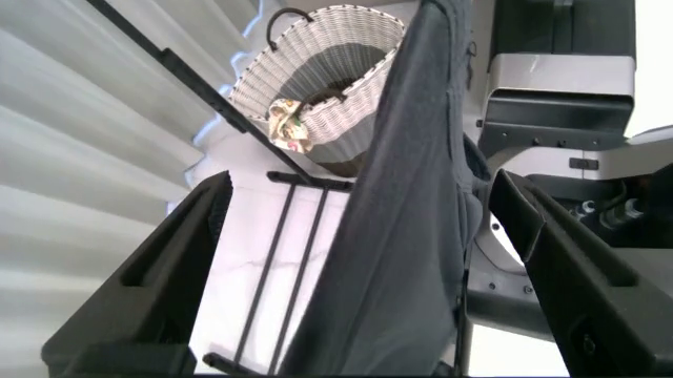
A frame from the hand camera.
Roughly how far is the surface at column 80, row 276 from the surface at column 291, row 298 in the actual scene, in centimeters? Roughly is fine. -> 75 centimeters
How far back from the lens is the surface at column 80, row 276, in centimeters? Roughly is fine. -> 119 centimeters
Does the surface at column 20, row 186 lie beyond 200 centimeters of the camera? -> nope
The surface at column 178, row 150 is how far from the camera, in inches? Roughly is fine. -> 58 inches
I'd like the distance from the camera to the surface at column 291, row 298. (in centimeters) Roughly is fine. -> 120 centimeters
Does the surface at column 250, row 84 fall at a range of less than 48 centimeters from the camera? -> nope
